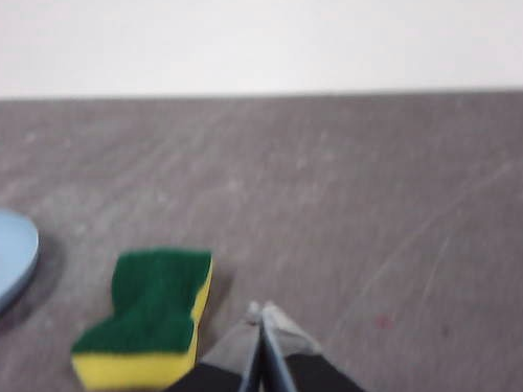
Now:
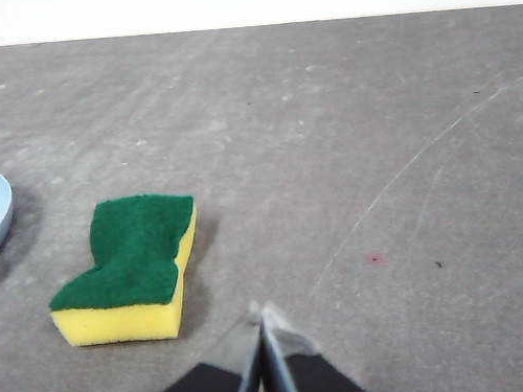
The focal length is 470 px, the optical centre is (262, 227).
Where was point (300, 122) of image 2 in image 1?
[314, 187]
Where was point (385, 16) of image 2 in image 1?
[395, 93]
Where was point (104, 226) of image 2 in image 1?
[125, 275]
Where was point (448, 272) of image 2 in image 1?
[454, 340]
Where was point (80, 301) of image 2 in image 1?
[98, 346]
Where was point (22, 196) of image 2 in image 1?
[46, 242]
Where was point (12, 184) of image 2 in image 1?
[38, 230]
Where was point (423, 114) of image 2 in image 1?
[430, 186]
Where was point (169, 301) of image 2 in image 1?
[186, 351]
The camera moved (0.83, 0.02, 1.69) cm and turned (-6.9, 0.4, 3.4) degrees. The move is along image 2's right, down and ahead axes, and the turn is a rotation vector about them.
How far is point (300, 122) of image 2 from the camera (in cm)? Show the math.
In image 1: (314, 187)
Lens distortion: small
With the camera's turn undone = (314, 187) rotated by (6.9, -0.4, -3.4) degrees = (307, 126)
Shift in x = 307 - 300 = 7 px, too small to triangulate
Depth by eye: about 45.4 cm
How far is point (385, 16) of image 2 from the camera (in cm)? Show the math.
In image 1: (395, 93)
Lens distortion: small
With the camera's turn undone = (395, 93) rotated by (6.9, -0.4, -3.4) degrees = (387, 22)
Shift in y = 22 - 16 = 6 px, too small to triangulate
Depth by eye: about 68.6 cm
